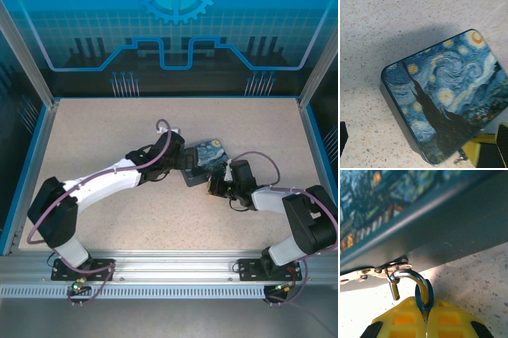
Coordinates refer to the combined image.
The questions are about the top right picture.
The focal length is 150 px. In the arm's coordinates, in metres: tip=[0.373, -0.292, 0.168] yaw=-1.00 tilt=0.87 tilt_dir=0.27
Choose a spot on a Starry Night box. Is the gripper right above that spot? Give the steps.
Starry Night box: pixel (449, 98)
Where the gripper would land: (387, 128)
Error right in the picture ~ 0.065 m
Error up in the picture ~ 0.038 m
Picture right, in the arm's axes = (cos(yaw), sin(yaw)) = (cos(-1.00), sin(-1.00)) = (0.540, -0.841)
Picture up, in the arm's axes = (-sin(yaw), cos(yaw)) = (0.841, 0.540)
Move = error right * picture right + error up * picture up = 0.065 * (0.540, -0.841) + 0.038 * (0.841, 0.540) = (0.067, -0.034) m
Goal = tip + move = (0.373, -0.292) + (0.067, -0.034) = (0.440, -0.326) m
Length of the move = sqrt(0.067**2 + (-0.034)**2) = 0.075 m
Lined up (within 0.02 m)? 0.075 >= 0.02, so no
